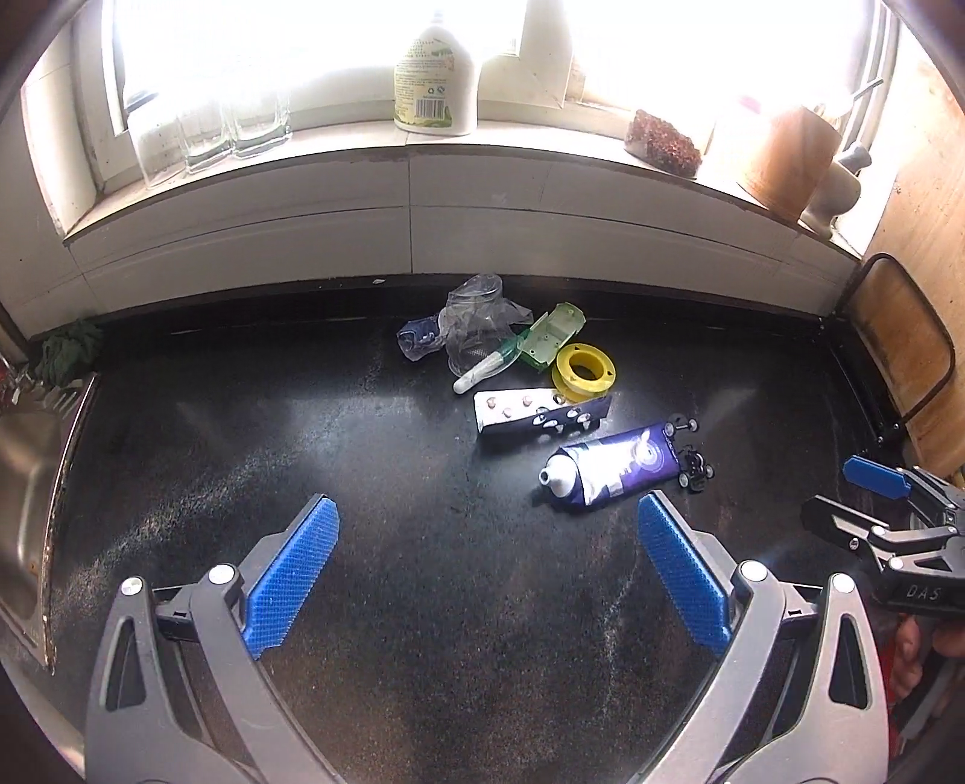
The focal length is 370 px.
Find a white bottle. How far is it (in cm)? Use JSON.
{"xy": [437, 77], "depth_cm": 20.6}
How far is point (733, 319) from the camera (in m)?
0.404
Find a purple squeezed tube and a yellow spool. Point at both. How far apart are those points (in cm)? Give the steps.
Purple squeezed tube: at (594, 472), depth ~ 26.8 cm
Yellow spool: at (574, 388), depth ~ 31.1 cm
Difference across the image ~ 6.5 cm
Depth difference = 31.1 - 26.8 = 4.3 cm
Total distance = sqrt(difference across the image**2 + depth difference**2) = sqrt(6.5**2 + 4.3**2) = 7.8 cm
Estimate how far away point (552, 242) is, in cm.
32.8
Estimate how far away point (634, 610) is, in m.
0.222
